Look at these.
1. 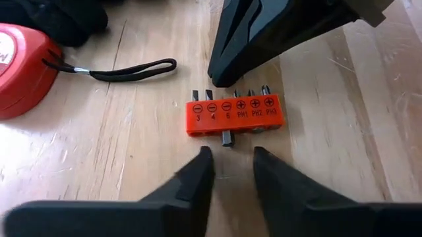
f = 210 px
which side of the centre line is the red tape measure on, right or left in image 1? left
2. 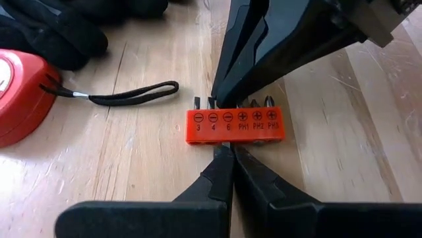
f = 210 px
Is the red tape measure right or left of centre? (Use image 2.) left
